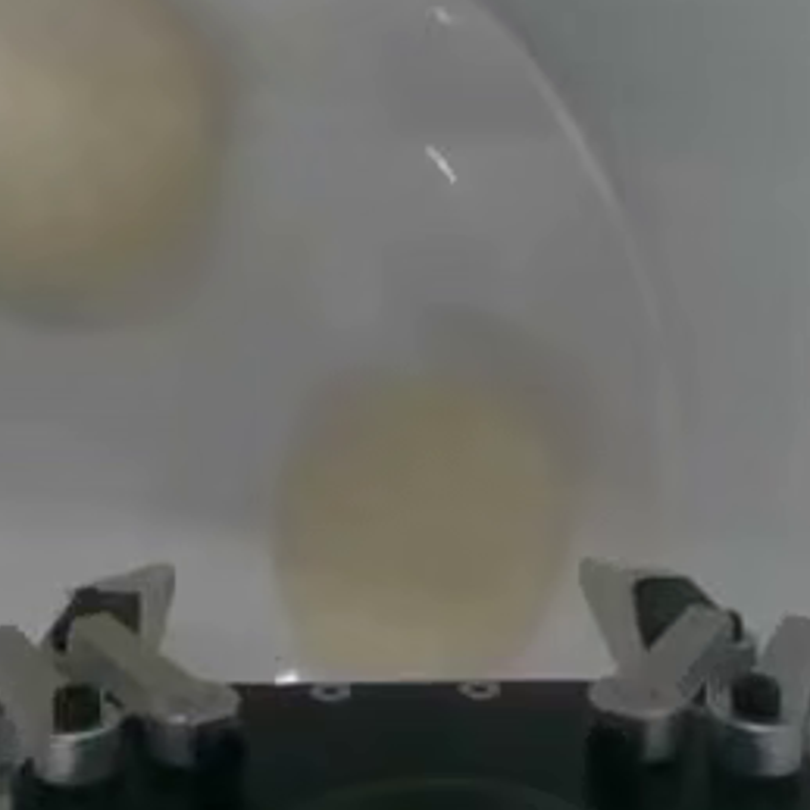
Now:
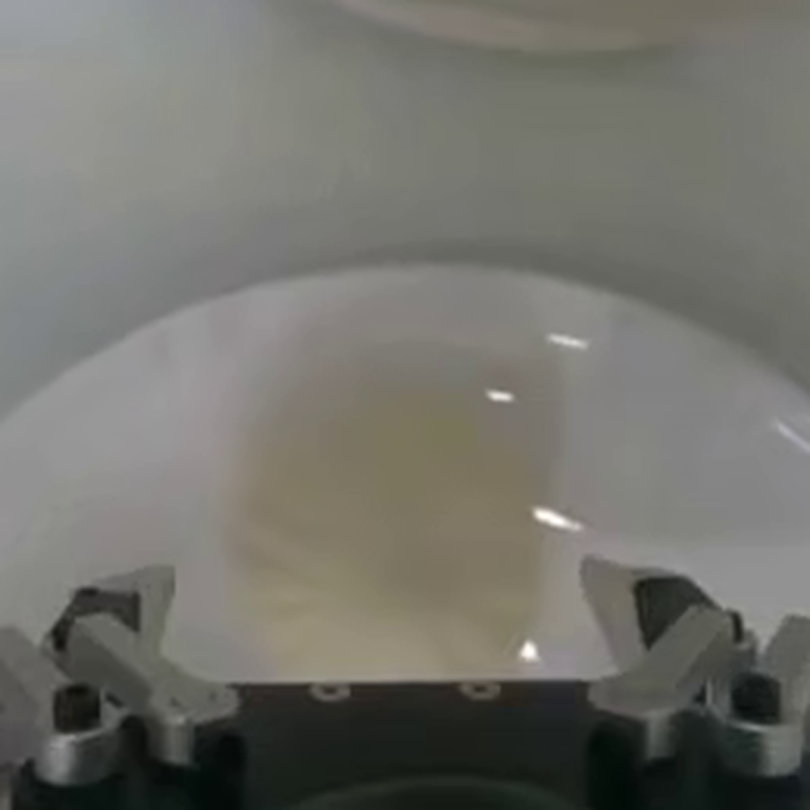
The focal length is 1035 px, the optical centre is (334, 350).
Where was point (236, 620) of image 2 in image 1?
out of view
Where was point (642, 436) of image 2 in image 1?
[309, 22]
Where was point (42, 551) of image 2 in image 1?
out of view
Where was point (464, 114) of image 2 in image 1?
out of view
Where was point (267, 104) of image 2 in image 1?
out of view
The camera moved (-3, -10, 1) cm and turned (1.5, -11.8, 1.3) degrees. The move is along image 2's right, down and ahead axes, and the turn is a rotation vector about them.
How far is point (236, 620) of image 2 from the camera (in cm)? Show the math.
Match in image 1: out of view, so can't triangulate
Depth by eye ≈ 26.0 cm
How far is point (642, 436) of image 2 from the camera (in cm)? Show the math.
Match in image 1: (309, 22)
Lens distortion: small
Without the rotation = (309, 22) rotated by (-1.5, 11.8, -1.3) degrees = (516, 45)
Disparity in y = 45 − 436 = -391 px
Pixels from centre = 45 − 350 = -305 px
Depth = (focal length × move down − pixels from centre × move ahead) ÷ disparity = (1035 × (-10) − (-305) × 1) ÷ (-391) = (-10350 − (-305)) ÷ (-391) = -10045 ÷ (-391) = 25.7 cm
